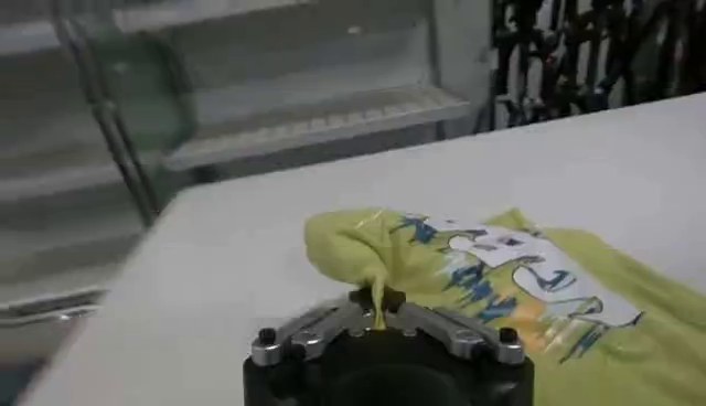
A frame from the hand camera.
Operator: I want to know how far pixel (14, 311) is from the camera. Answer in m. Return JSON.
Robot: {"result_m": 1.133}
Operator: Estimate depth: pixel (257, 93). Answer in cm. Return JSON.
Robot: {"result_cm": 131.1}
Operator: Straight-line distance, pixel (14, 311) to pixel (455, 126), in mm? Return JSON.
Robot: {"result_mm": 1636}
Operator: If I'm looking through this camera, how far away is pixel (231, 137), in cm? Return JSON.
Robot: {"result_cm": 112.1}
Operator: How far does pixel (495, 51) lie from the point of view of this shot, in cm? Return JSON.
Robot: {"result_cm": 126.5}
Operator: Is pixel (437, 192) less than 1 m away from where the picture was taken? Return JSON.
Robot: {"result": true}
